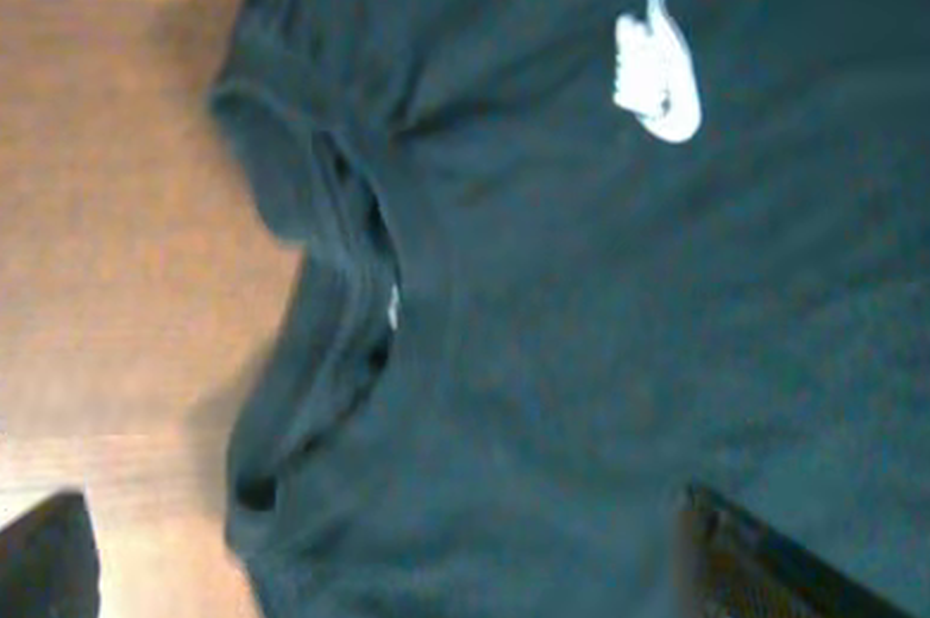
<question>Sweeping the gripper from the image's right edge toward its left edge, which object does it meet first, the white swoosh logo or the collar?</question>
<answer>the white swoosh logo</answer>
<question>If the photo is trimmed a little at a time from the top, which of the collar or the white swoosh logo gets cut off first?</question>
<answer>the white swoosh logo</answer>
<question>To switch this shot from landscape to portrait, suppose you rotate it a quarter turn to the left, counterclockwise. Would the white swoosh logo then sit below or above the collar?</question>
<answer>above</answer>
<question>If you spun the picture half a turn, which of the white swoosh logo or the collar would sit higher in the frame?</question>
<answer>the collar</answer>
